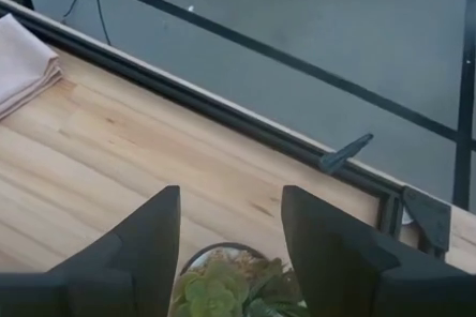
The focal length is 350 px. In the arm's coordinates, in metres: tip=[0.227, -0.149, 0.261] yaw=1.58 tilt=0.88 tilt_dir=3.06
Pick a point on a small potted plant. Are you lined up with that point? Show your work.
Small potted plant: pixel (237, 293)
Where the gripper would land if it went straight down: (188, 281)
Offset right in the image ≈ 0.040 m
Offset up in the image ≈ -0.009 m
Image right, in the arm's axes = (cos(yaw), sin(yaw)) = (cos(1.58), sin(1.58)) = (-0.009, 1.000)
Image up, in the arm's axes = (-sin(yaw), cos(yaw)) = (-1.000, -0.009)
Move = offset right · image right + offset up · image up = 0.040 · (-0.009, 1.000) + (-0.009) · (-1.000, -0.009) = (0.009, 0.040) m
Target = tip + move = (0.227, -0.149) + (0.009, 0.040) = (0.236, -0.109) m
Length of the move = √(0.009² + 0.040²) = 0.041 m
Lined up (within 0.02 m)? 0.041 ≥ 0.02, so no
